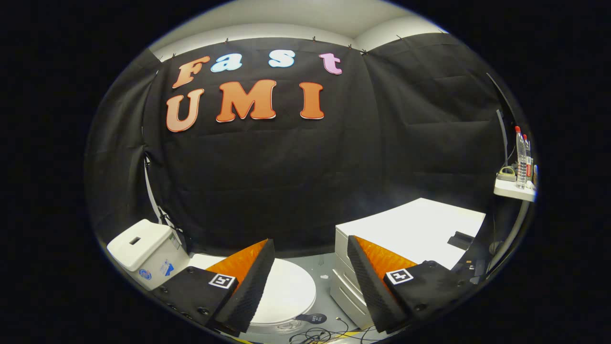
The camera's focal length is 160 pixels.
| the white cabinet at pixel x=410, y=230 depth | 0.369 metres |
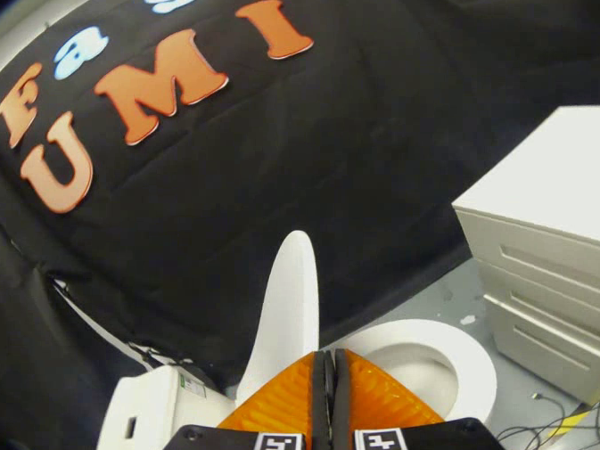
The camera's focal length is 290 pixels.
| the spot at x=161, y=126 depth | 0.785 metres |
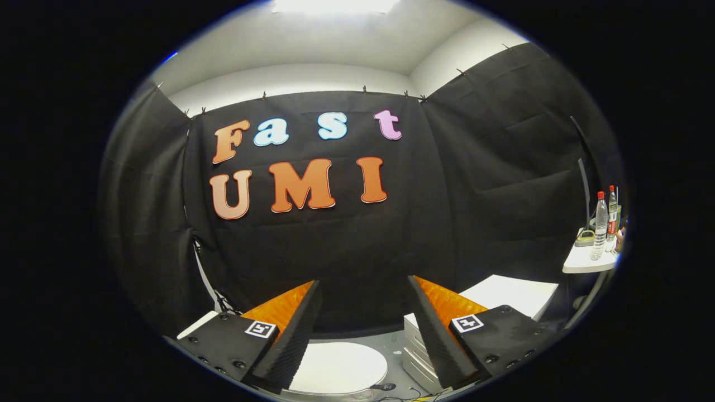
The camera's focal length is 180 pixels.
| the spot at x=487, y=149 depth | 0.944 metres |
